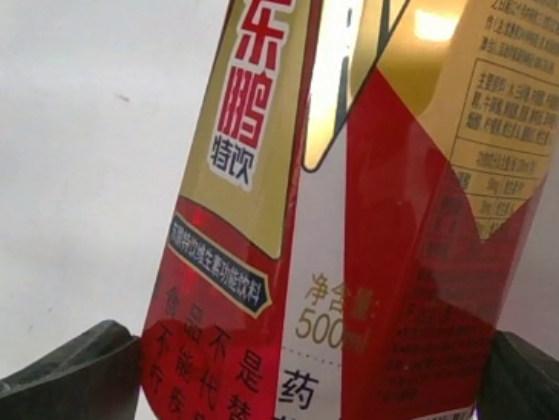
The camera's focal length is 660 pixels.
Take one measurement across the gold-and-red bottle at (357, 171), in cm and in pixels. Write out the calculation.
Actual size ≈ 6.3 cm
Edges: (198, 126), (530, 220)
Apparent size = √((530 - 198)² + (220 - 126)²) = 345 px
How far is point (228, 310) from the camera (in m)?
0.117
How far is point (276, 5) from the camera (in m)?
0.109
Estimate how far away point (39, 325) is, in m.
0.301
